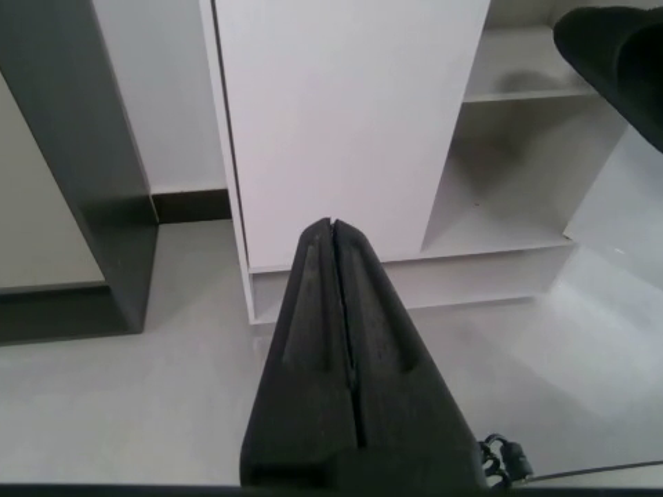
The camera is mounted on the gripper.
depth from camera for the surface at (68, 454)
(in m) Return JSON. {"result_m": 0.522}
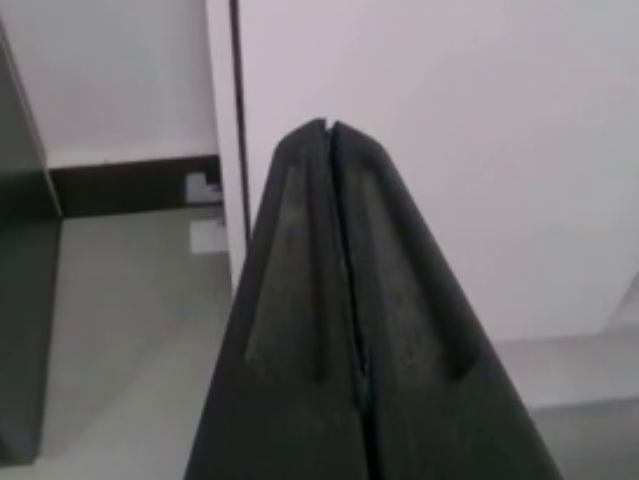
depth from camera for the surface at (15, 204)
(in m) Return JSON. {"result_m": 0.561}
